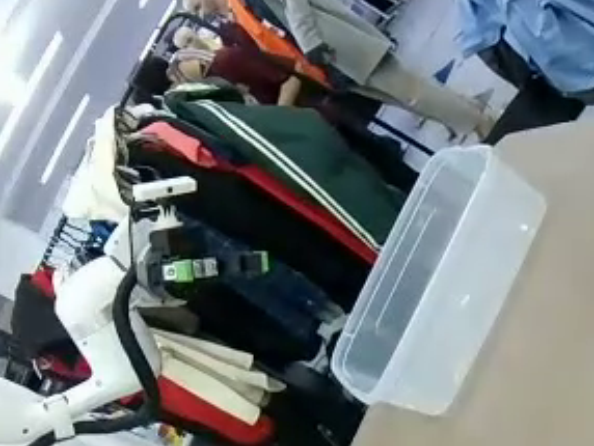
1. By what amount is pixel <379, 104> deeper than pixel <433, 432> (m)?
around 3.10 m
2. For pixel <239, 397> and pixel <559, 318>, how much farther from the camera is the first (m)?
around 1.36 m
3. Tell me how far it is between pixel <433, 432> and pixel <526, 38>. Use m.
around 1.42 m
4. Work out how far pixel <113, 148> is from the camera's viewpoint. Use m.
around 2.05 m
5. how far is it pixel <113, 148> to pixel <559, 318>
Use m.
around 1.57 m
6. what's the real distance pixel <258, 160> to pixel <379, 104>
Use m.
around 2.10 m
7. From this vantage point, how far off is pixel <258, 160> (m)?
around 1.96 m
